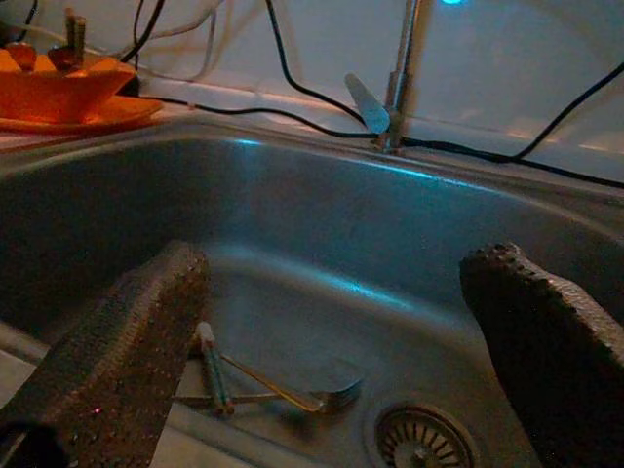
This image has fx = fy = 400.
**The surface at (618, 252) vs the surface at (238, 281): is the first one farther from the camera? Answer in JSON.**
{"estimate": false}

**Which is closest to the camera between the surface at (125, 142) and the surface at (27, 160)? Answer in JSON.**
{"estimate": "surface at (27, 160)"}

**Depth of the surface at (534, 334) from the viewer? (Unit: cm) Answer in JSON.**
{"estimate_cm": 7.6}

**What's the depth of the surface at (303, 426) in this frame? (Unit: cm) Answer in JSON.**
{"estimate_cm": 34.0}

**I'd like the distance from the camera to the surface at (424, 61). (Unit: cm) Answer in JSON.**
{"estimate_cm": 45.7}

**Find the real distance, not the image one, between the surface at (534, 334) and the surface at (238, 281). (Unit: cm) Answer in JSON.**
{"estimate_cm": 43.3}

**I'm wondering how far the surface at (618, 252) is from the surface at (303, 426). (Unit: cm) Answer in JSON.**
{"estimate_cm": 28.5}

